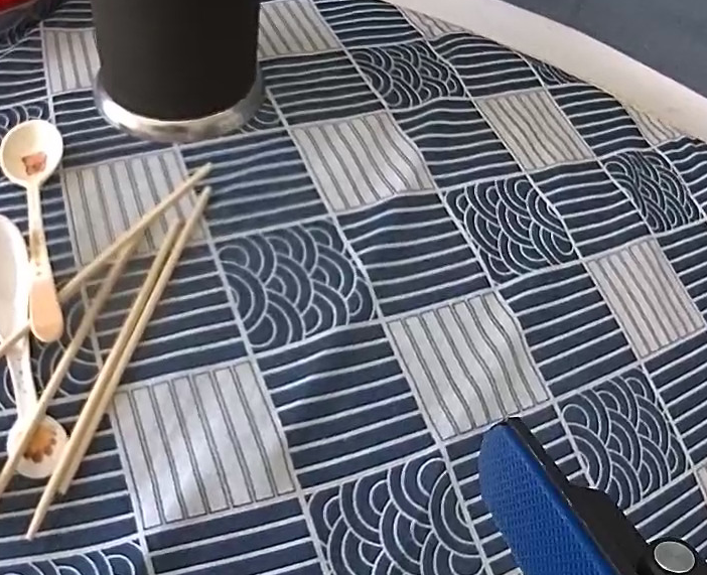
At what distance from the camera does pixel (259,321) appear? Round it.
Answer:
12in.
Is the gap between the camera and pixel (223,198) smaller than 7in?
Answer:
No.
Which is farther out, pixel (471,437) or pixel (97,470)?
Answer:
Pixel (471,437).
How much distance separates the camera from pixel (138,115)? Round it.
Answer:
14in.
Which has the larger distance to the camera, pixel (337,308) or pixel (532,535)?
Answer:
Pixel (337,308).
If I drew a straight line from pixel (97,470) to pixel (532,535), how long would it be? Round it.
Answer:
9in.
